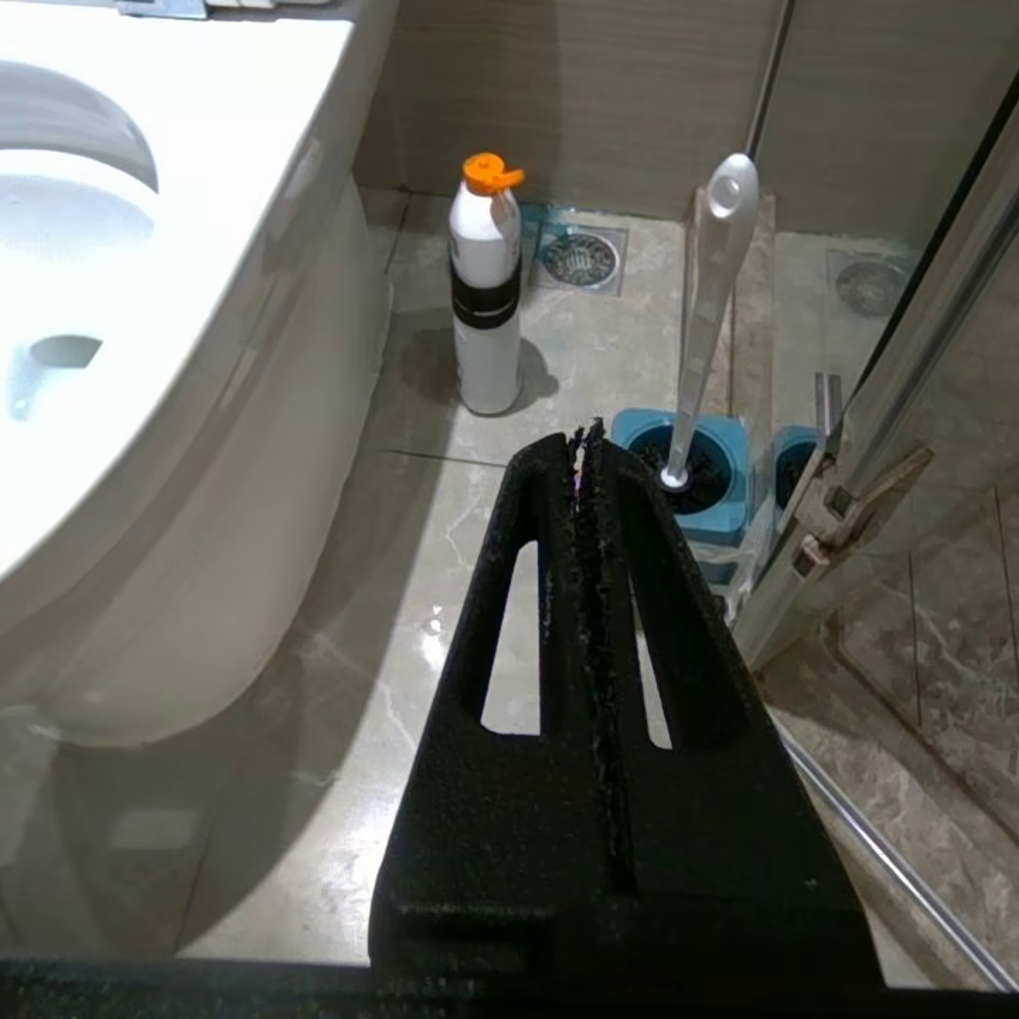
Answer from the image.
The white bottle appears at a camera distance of 703 mm.
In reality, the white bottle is 57 mm wide.
